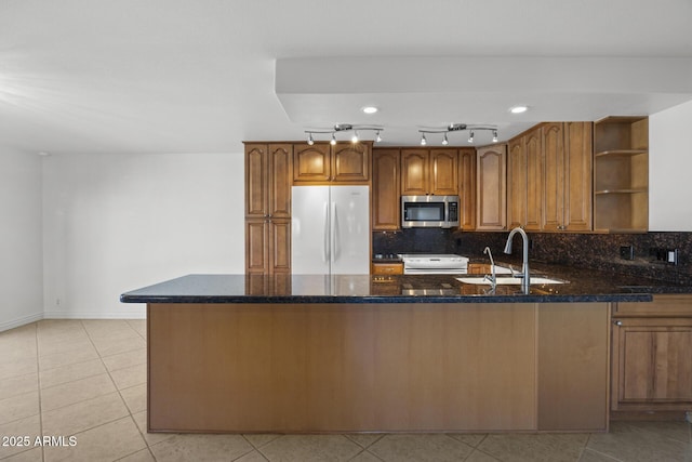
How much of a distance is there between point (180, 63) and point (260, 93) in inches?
23.8

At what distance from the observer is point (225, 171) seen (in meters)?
4.69

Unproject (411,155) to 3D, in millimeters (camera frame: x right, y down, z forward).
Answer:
(840, -972, 4258)

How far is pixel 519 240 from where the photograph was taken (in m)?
4.31

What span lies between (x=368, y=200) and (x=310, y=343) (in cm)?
212

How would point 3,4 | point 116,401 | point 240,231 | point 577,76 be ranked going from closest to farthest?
point 3,4
point 577,76
point 116,401
point 240,231

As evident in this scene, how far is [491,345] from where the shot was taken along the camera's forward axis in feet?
6.70

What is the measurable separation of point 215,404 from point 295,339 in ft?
2.11

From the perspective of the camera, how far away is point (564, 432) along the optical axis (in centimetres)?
206

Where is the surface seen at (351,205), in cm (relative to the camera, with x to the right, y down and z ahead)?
(7, -30, 382)

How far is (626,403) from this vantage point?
7.19ft

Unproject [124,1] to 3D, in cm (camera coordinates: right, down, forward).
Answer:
(-102, -106, 154)

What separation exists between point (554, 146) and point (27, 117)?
4.96m

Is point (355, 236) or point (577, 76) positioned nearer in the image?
point (577, 76)

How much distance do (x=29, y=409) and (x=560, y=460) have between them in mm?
3518

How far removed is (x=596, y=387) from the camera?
2059 millimetres

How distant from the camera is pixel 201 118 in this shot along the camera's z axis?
3.20m

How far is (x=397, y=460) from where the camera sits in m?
1.84

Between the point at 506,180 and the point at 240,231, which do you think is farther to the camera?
the point at 240,231

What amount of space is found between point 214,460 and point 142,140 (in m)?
3.64

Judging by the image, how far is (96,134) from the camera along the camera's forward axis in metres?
3.77

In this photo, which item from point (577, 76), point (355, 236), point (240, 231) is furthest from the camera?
point (240, 231)

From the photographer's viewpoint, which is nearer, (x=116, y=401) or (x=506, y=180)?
(x=116, y=401)
